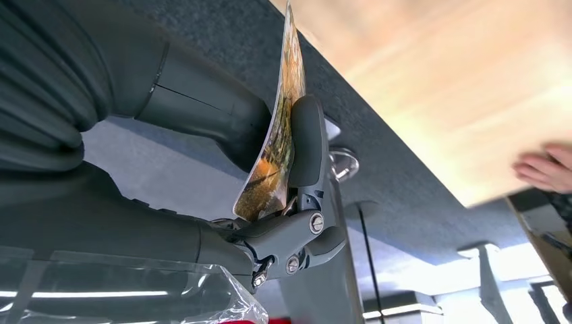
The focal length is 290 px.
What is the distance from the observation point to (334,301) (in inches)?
36.38

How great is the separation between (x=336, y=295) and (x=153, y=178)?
1279mm

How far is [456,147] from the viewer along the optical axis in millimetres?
339

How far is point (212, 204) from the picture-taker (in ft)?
6.621

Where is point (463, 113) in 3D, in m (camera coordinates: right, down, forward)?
(0.181, -0.053, 0.293)

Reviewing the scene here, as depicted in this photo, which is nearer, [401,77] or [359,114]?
[401,77]

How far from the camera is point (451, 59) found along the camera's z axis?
0.242 metres

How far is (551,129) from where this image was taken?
322 millimetres

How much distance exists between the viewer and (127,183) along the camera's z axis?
175.0cm

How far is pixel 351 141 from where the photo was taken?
61.02 inches

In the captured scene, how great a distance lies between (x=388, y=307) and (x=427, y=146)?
5679mm

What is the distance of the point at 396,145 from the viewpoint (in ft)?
5.226

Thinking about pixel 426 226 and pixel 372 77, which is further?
pixel 426 226

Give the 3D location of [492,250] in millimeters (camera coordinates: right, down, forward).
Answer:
(2369, 964, 3283)

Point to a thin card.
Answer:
[277, 135]

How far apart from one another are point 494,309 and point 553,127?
3.519 m

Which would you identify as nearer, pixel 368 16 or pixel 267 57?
pixel 368 16

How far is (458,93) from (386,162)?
4.981ft
